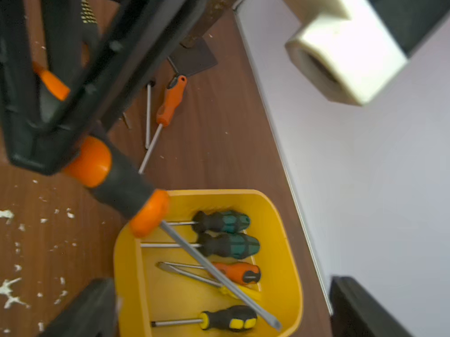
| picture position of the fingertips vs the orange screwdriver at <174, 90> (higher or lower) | Lower. |
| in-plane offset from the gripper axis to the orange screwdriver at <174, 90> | 69 mm to the left, 86 mm down. |
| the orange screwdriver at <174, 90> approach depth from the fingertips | 405 mm. |
